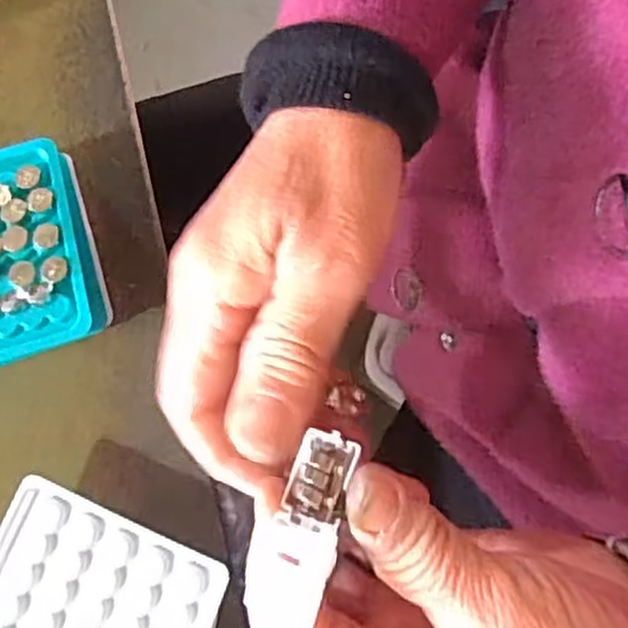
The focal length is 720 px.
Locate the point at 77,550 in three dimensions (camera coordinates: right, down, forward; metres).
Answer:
(-0.099, 0.092, 0.323)

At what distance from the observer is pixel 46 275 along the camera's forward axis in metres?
0.316

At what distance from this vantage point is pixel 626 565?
265 mm

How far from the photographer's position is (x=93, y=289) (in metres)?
0.322

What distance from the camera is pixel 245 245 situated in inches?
8.52

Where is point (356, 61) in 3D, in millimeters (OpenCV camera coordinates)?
(14, -81, 218)

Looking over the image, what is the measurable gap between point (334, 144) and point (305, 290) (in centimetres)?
4.5

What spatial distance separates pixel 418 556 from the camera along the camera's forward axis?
239 millimetres

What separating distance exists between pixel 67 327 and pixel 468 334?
0.225 meters

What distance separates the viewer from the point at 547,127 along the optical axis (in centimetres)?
27.5

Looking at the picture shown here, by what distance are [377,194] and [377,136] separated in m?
0.018

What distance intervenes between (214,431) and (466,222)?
0.227 meters

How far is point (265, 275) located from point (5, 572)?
7.36 inches

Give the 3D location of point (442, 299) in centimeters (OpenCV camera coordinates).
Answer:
(7.5, -1.3, 43.8)

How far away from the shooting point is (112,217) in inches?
14.53

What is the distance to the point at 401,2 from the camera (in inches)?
8.88

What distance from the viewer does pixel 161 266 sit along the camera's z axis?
1.217 feet

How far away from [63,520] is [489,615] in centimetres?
18.1
